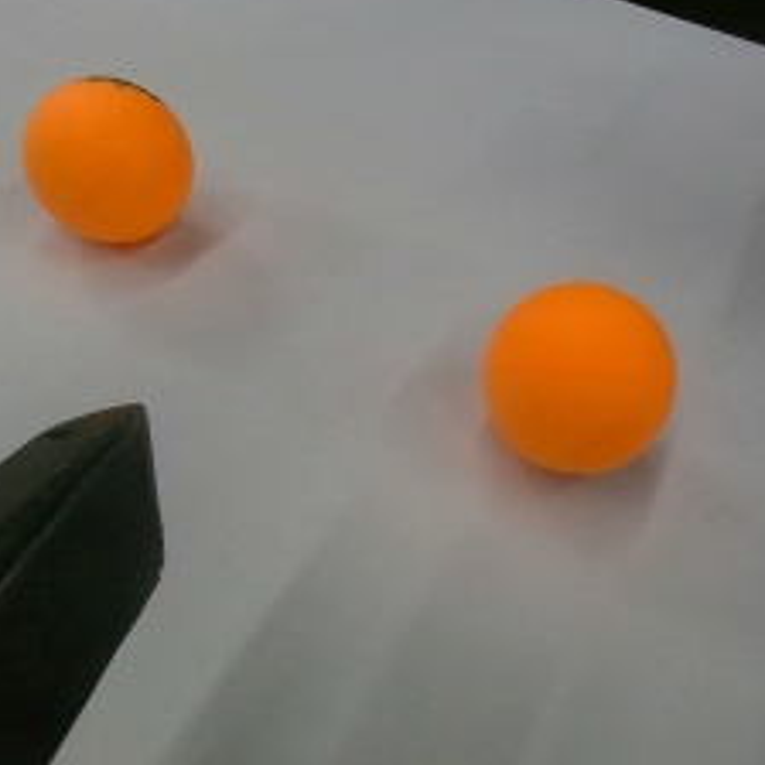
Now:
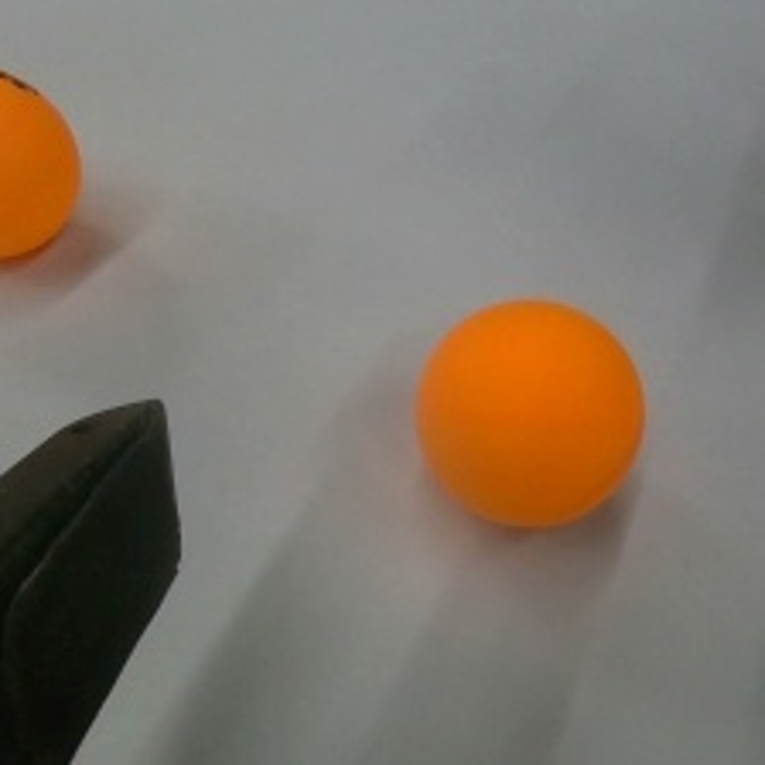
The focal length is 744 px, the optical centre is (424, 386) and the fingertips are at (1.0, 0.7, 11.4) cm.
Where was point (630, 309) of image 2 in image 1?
[661, 313]
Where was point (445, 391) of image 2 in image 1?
[511, 350]
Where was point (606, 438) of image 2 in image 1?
[645, 396]
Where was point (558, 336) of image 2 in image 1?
[607, 311]
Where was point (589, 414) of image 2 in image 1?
[631, 374]
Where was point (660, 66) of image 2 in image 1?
[687, 113]
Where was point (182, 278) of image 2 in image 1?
[274, 266]
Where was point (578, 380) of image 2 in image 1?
[624, 347]
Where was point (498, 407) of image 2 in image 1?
[557, 363]
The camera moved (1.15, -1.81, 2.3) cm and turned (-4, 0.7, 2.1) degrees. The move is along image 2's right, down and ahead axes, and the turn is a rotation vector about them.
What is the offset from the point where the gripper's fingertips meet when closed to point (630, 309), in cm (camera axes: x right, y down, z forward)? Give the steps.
Same point in image 1: (661, 313)
Lens distortion: small
With the camera's turn undone = (661, 313) rotated by (4, -0.7, -2.1) degrees = (649, 252)
Shift in y = 252 - 309 = -57 px
Pixels from centre = 252 - 386 = -134 px
Depth = (focal length * move down - pixels from centre * move ahead) / shift = (744 * (-1.81) - (-134) * 2.3) / (-57) = (-1346.64 - (-308.2)) / (-57) = -1038.44 / (-57) = 18.2 cm
Right of the camera = (x - centre x) * depth / focal length = (630 - 424) * 18.2 / 744 = 5.0 cm
Down from the camera = (y - centre y) * depth / focal length = (309 - 386) * 18.2 / 744 = -1.9 cm
From the fingertips = (right, down, depth) - fingertips = (5.0, -1.9, 18.2) - (1.0, 0.7, 11.4) = (4.0, -2.6, 6.8) cm
Would closing now pinch that exact spot? no
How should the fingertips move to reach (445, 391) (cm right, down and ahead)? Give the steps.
Same point in image 1: (511, 350)
Lens distortion: small
With the camera's turn undone = (511, 350) rotated by (4, -0.7, -2.1) degrees = (500, 295)
Shift in y = 295 - 391 = -96 px
Pixels from centre = 295 - 386 = -91 px
Depth = (focal length * move down - pixels from centre * move ahead) / shift = (744 * (-1.81) - (-91) * 2.3) / (-96) = (-1346.64 - (-209.3)) / (-96) = -1137.34 / (-96) = 11.8 cm
Right of the camera = (x - centre x) * depth / focal length = (445 - 424) * 11.8 / 744 = 0.3 cm
Down from the camera = (y - centre y) * depth / focal length = (391 - 386) * 11.8 / 744 = 0.1 cm
From the fingertips = (right, down, depth) - fingertips = (0.3, 0.1, 11.8) - (1.0, 0.7, 11.4) = (-0.7, -0.6, 0.4) cm
Would closing now pinch that exact spot? maybe
